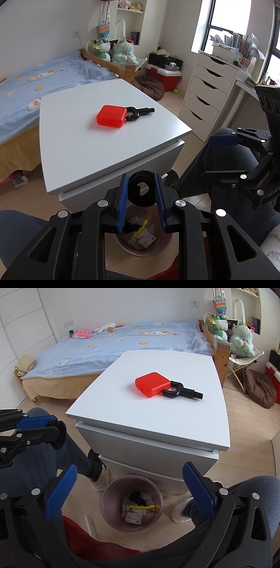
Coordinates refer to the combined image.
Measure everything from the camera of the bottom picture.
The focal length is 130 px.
Prompt: Which one is closer to the lens, the surface at (x=108, y=451) or the yellow strip near (x=144, y=507), in this image? Format: JSON
Response: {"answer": "surface at (x=108, y=451)"}

Prompt: Which one is closer to the lens, the red case near (x=151, y=384) or the white table near (x=151, y=421), in this image? Format: JSON
Response: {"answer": "white table"}

Prompt: Which one is closer to the lens, the surface at (x=111, y=435) or the bin near (x=105, y=494), in this image? Format: JSON
Response: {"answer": "surface at (x=111, y=435)"}

Prompt: Which one is closer to the lens, the surface at (x=107, y=330) or the surface at (x=208, y=394), in this image? Format: JSON
Response: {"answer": "surface at (x=208, y=394)"}

Prompt: Which one is closer to the lens, the surface at (x=184, y=320) or the surface at (x=116, y=476), in this image? Format: JSON
Response: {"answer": "surface at (x=116, y=476)"}

